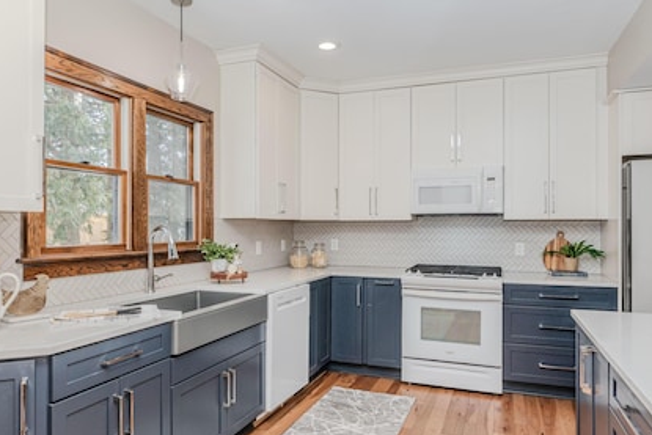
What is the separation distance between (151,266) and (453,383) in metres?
2.40

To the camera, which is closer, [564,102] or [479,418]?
[479,418]

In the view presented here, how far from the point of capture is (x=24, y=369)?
5.21 ft

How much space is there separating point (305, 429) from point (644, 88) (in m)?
3.14

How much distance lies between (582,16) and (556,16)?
151 mm

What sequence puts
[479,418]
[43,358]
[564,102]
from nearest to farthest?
[43,358]
[479,418]
[564,102]

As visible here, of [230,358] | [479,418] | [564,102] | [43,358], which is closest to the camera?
[43,358]

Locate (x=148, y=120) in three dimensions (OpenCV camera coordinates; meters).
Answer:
(-1.13, -0.62, 3.09)

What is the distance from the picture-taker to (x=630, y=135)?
336 cm

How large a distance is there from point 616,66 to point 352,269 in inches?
99.7

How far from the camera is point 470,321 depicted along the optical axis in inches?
146

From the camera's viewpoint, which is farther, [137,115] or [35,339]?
[137,115]

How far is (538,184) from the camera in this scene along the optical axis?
3.88 metres

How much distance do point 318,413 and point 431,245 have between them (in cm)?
191

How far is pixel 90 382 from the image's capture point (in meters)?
1.79

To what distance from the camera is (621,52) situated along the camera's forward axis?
3.29 meters

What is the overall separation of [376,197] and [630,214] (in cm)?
191

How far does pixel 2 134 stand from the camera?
1.78m

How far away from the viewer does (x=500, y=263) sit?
425 centimetres

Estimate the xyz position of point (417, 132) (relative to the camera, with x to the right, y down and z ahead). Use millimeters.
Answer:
(778, -724, 4207)

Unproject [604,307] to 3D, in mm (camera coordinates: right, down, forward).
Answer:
(1924, 622, 3412)

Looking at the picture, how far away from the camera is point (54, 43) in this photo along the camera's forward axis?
2319 mm

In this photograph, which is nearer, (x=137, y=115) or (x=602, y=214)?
(x=137, y=115)
